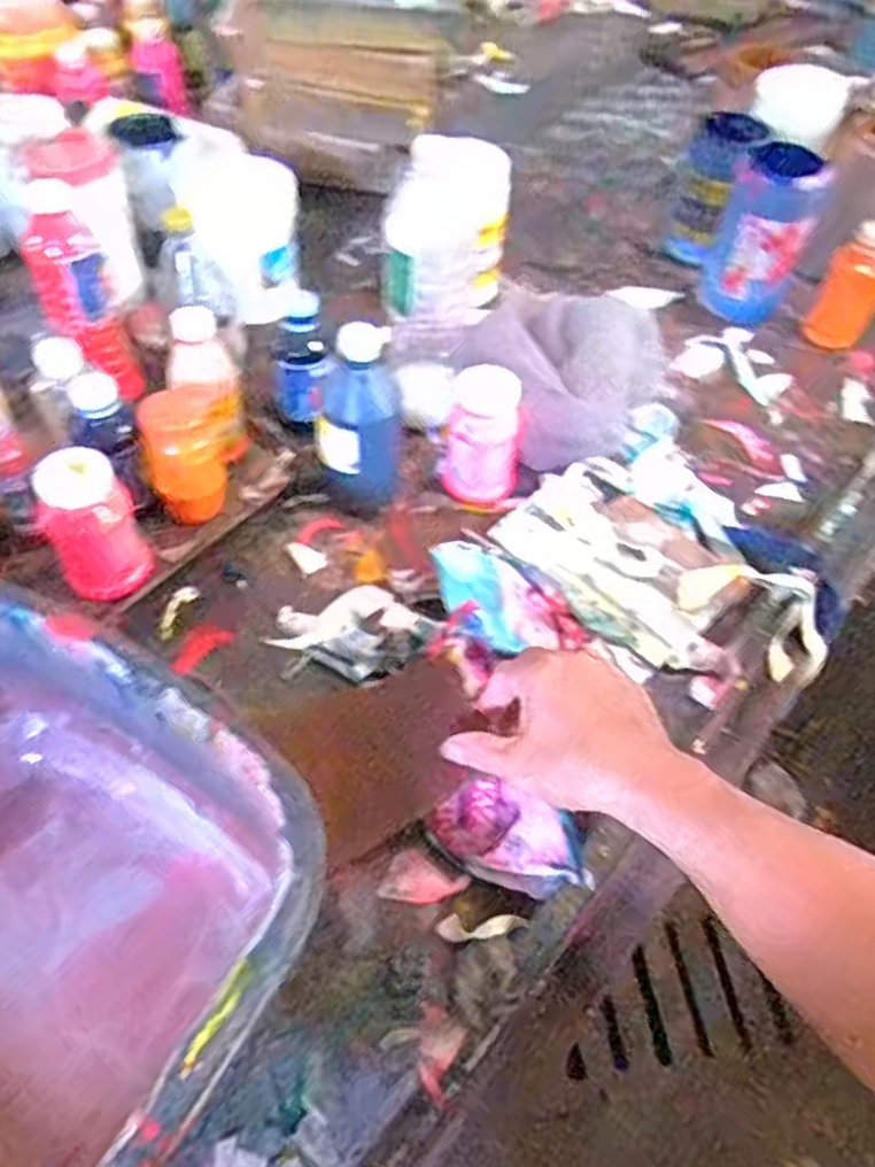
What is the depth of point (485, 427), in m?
0.715
